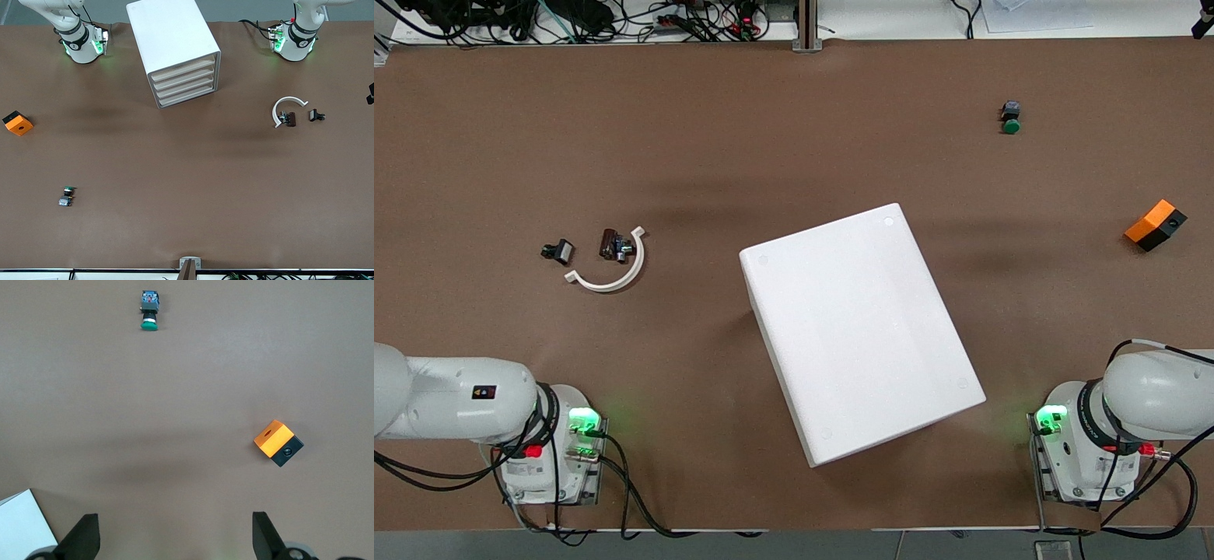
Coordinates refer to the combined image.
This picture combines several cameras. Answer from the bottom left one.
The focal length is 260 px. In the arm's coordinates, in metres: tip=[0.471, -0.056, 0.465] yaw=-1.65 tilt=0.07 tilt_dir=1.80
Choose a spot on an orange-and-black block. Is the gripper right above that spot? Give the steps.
Orange-and-black block: at (276, 442)
Where the gripper would land: (201, 419)
Offset right in the picture ≈ 0.166 m
Offset up in the picture ≈ -0.041 m
Picture right, in the arm's axes = (cos(yaw), sin(yaw)) = (cos(-1.65), sin(-1.65)) = (-0.079, -0.997)
Picture up, in the arm's axes = (-sin(yaw), cos(yaw)) = (0.997, -0.079)
Move = offset right * picture right + offset up * picture up = 0.166 * (-0.079, -0.997) + (-0.041) * (0.997, -0.079) = (-0.054, -0.162) m
New position = tip + move = (0.471, -0.056) + (-0.054, -0.162) = (0.417, -0.218) m
Length of the move = sqrt((-0.054)^2 + (-0.162)^2) = 0.171 m
Lined up (within 0.02 m)? 0.171 >= 0.02, so no
